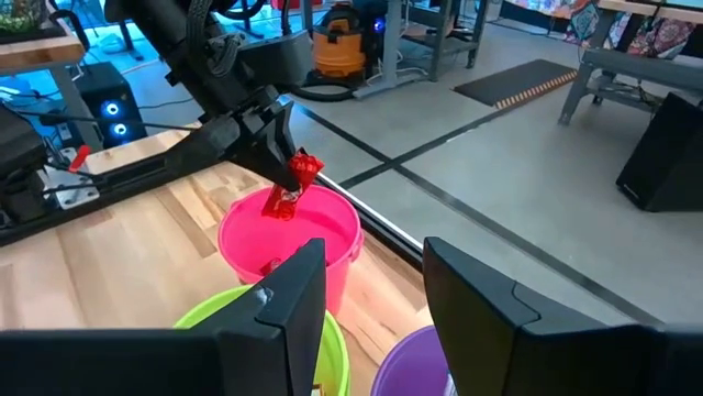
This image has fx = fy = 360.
Query: What lateral and vertical jog brings the TCP onto the line toward the purple cup @ (413, 372)? Give it in cm. Return JSON. Count right and down as positive.
Result: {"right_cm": 4.4, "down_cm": 18.9}
Query: The purple cup @ (413, 372) — how far ahead of the fingertips along the approach axis? Give it in cm. Return JSON.
Result: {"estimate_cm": 13.4}
